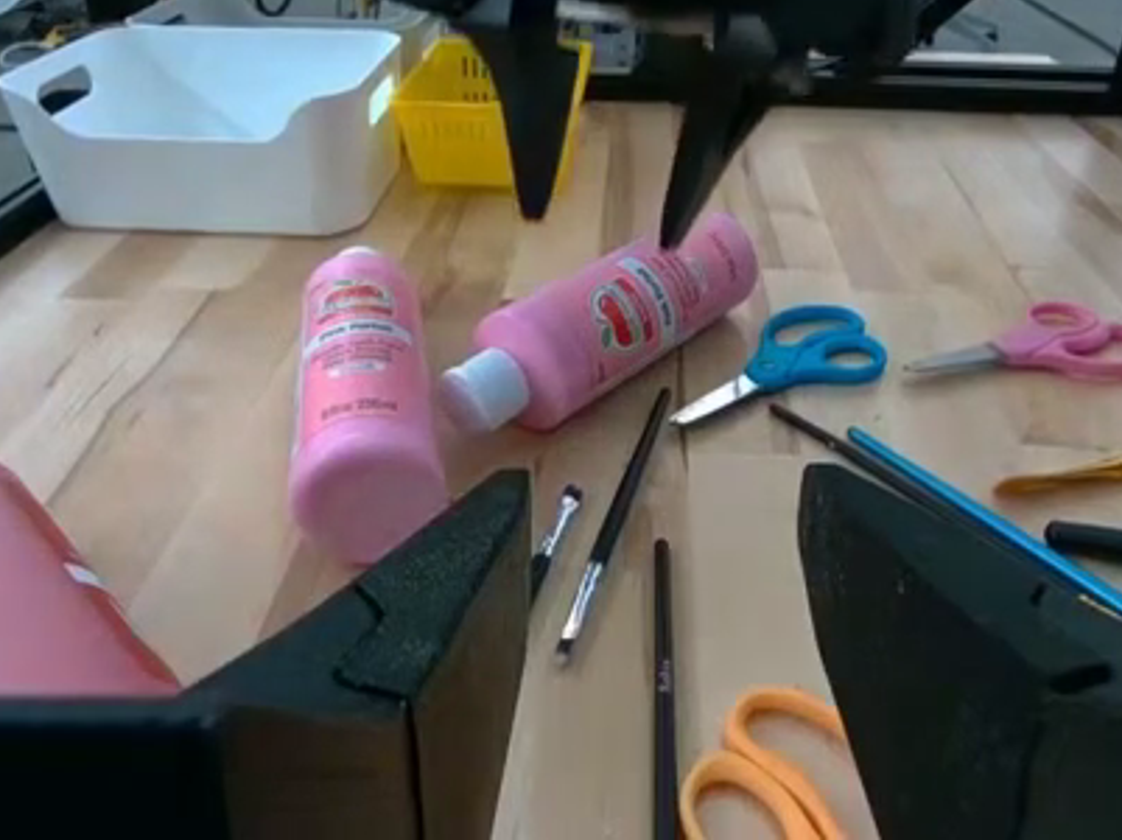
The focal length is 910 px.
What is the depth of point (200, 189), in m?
0.49
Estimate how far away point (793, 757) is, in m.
0.24
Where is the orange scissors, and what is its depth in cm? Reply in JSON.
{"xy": [742, 765], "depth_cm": 23.4}
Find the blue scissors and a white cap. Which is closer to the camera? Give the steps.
Blue scissors: pixel (807, 362), depth ≈ 39.3 cm
White cap: pixel (482, 387), depth ≈ 32.7 cm
Comparison: 32.7 < 39.3
Closer to the camera: white cap
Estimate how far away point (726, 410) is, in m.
0.38
